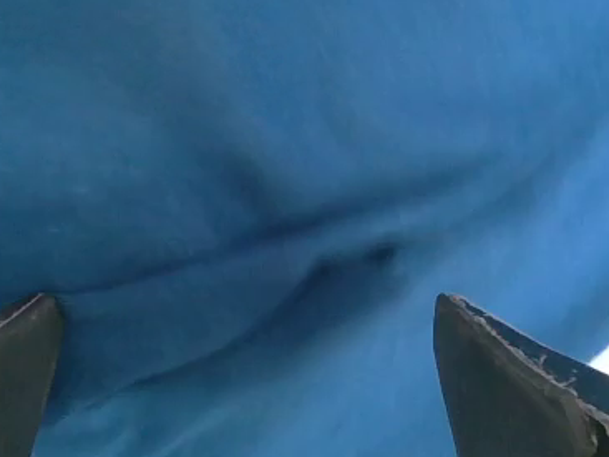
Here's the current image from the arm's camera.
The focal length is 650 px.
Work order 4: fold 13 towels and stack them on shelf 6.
Question: Let me know the depth of the blue cloth @ 284,130.
Answer: 0.145 m

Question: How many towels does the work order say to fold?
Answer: 13 towels

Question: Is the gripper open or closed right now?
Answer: The gripper is open, with its two fingers well apart.

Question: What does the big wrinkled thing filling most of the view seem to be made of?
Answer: Fabric of some kind

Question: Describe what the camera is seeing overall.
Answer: A blue, wrinkled cloth fills most of the view, with soft folds running diagonally across it. Two dark gripper fingers show at the lower left and lower right, and a small bright patch is visible at the right edge.

